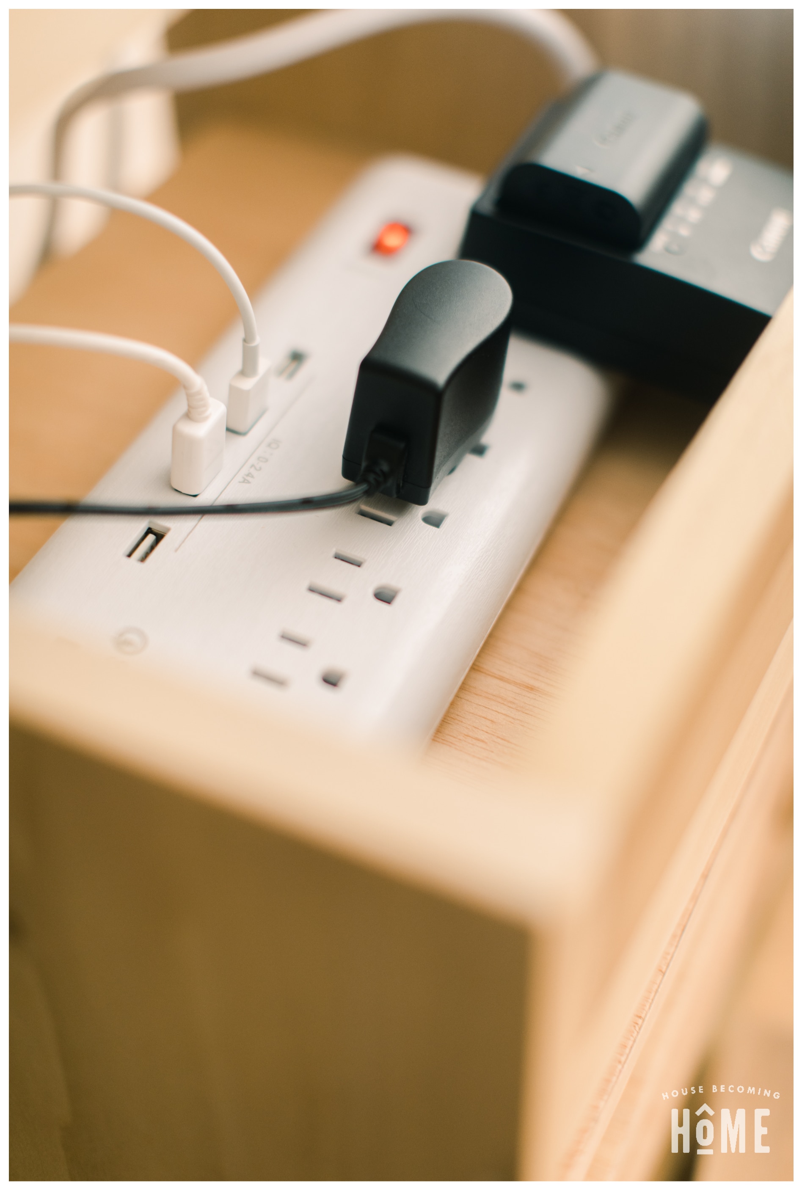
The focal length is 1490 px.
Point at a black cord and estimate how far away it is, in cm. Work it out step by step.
Pixel: (194, 510)
Endpoints: (9, 514), (376, 489)
Size in pixels = √((376 − 9)² + (514 − 489)²) = 368 px
Real size ≈ 10.8 cm
Distance from the camera = focal length × real size / size in pixels = 1490 × 10.8 / 368 = 43.7 cm
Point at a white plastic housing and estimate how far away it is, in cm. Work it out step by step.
Pixel: (331, 566)
Endpoints: (193, 671), (478, 181)
Size in pixels = √((478 − 193)² + (671 − 181)²) = 567 px
Real size ≈ 17.2 cm
Distance from the camera = focal length × real size / size in pixels = 1490 × 17.2 / 567 = 45.2 cm
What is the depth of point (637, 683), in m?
0.324
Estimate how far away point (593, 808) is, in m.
0.307
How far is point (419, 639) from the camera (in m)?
0.432
